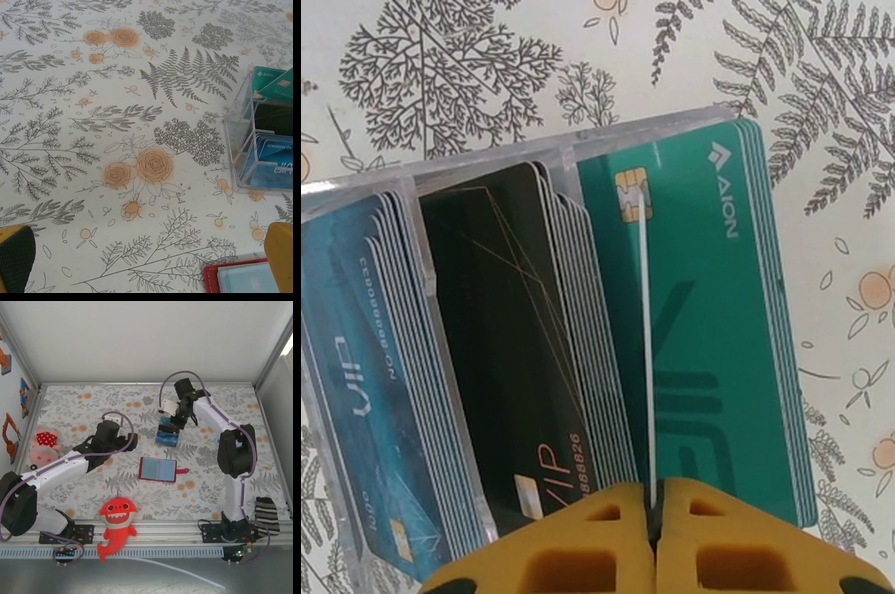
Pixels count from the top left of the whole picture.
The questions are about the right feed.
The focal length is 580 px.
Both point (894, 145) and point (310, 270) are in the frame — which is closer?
point (310, 270)

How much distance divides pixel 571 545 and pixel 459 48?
5.70 inches

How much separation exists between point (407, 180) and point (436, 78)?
0.060 meters

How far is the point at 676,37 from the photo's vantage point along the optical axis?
0.568 feet

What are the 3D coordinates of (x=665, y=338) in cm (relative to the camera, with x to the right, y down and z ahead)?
(1.4, 0.9, 11.8)

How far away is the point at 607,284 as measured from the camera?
0.389 ft

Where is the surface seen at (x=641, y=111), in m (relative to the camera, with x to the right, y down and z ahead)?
(0.013, -0.056, 0.175)

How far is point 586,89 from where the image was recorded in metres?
0.173

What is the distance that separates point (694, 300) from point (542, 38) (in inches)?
3.96

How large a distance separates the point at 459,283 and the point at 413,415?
1.19 inches

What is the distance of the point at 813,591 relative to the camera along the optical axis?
5.9cm

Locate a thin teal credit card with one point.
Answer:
[648, 318]

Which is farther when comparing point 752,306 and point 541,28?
point 541,28

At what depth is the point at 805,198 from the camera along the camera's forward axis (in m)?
0.182

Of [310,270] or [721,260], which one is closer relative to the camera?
[721,260]

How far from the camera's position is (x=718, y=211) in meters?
0.109

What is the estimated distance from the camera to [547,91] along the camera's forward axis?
0.172 meters

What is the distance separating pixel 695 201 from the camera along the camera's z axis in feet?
0.365
